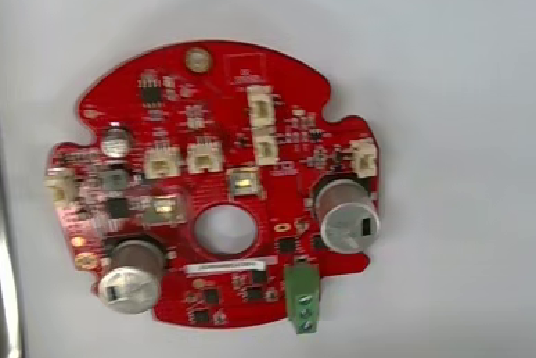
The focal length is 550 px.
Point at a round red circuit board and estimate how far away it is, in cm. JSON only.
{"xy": [216, 185], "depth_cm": 15.1}
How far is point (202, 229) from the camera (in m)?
0.164
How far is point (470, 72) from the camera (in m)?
0.157
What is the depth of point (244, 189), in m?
0.153
